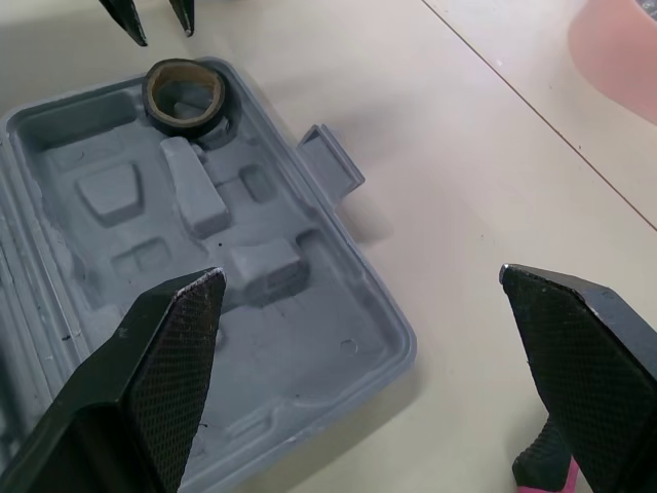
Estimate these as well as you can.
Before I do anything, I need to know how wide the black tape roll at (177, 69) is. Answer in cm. Approx. 4.2 cm.
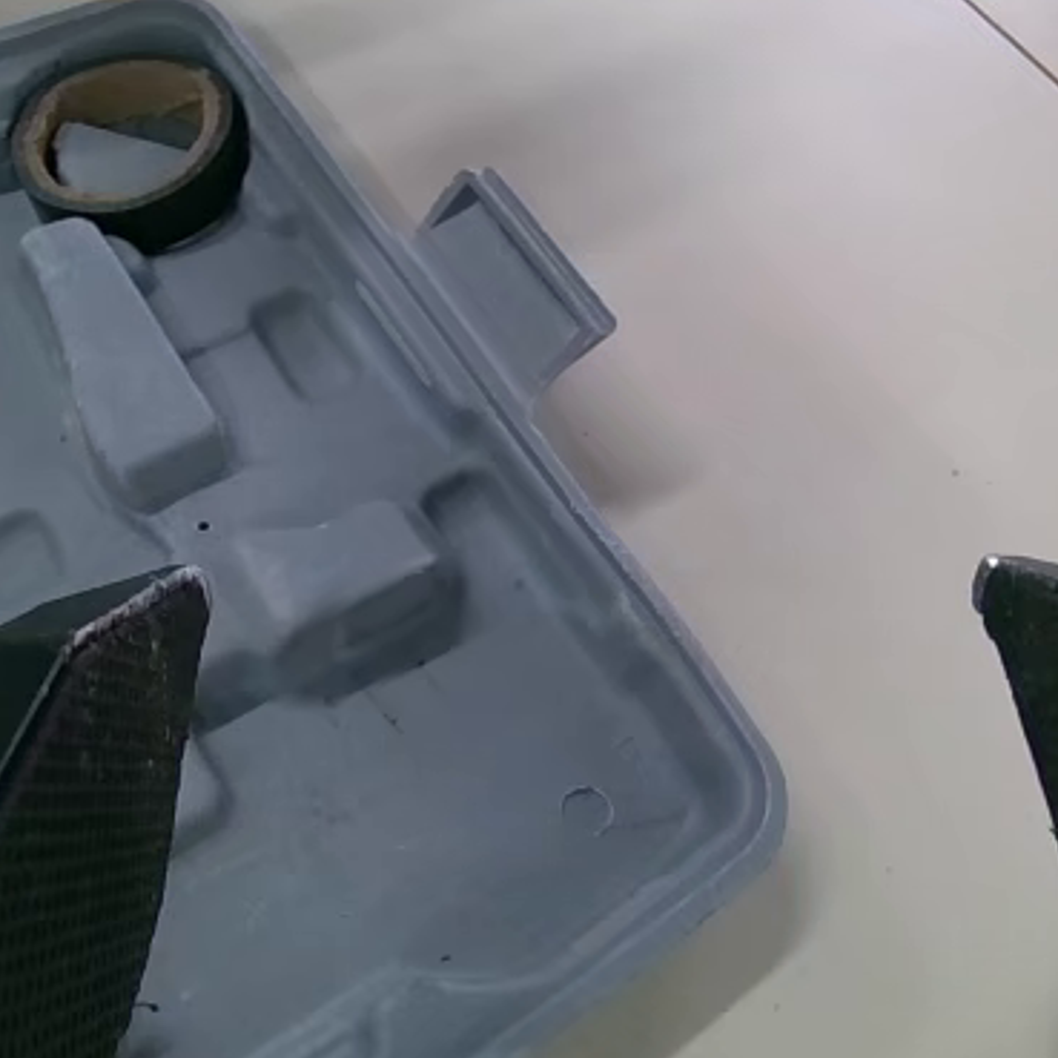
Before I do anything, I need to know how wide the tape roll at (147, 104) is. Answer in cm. Approx. 4.3 cm.
